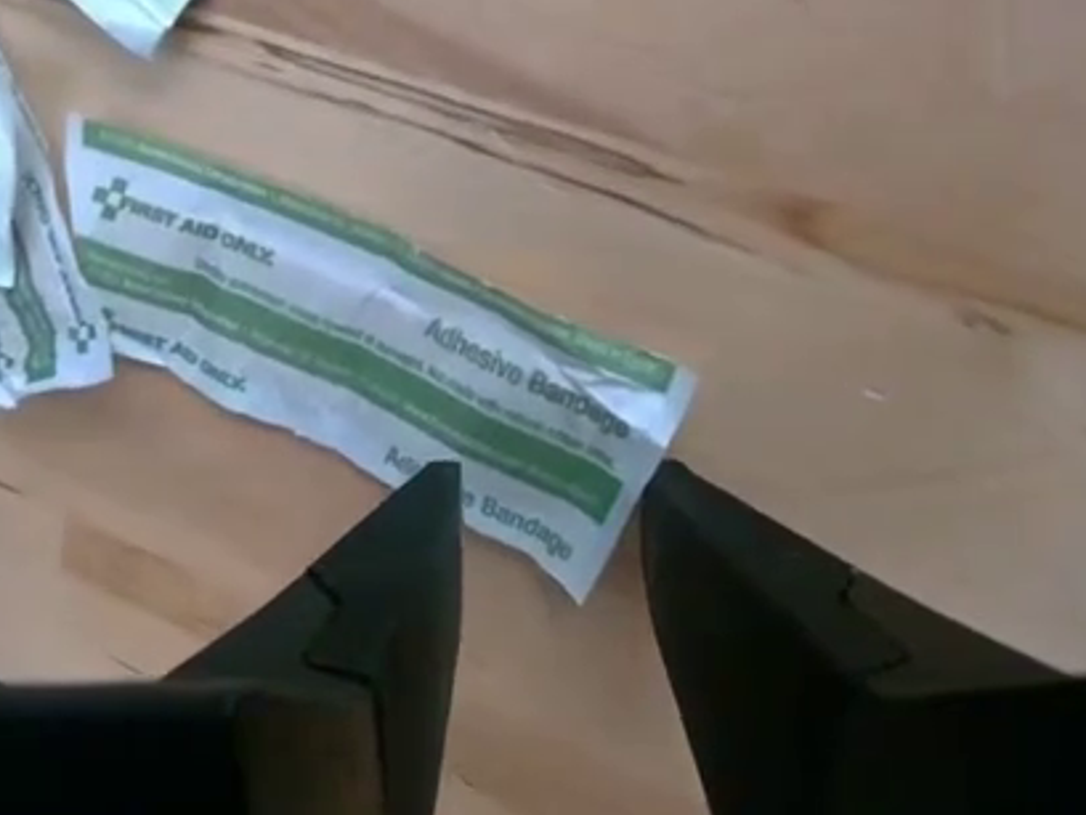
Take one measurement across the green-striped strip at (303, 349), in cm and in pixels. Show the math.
Real span: about 8.0 cm
Endpoints: (79, 244), (614, 497)
Span in the image = sqrt((614 - 79)^2 + (497 - 244)^2) = 592 px
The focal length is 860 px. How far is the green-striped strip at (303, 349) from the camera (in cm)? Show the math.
Depth = focal length * real span / span in the image = 860 * 8.0 / 592 = 11.6 cm
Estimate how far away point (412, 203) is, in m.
0.101
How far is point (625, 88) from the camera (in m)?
0.090
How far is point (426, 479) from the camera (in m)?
0.098
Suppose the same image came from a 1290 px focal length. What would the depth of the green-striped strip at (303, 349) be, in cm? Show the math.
Depth = focal length * real span / span in the image = 1290 * 8.0 / 592 = 17.4 cm
